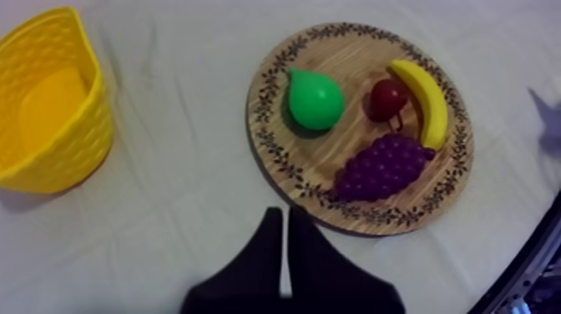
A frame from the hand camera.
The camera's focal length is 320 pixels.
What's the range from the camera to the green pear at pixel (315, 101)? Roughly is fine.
38 centimetres
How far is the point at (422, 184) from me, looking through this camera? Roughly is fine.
38 centimetres
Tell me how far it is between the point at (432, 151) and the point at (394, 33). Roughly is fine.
24 centimetres
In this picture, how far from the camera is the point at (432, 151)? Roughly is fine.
38 centimetres
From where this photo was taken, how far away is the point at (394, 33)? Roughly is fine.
50 centimetres
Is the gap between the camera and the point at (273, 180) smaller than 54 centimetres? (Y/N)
Y
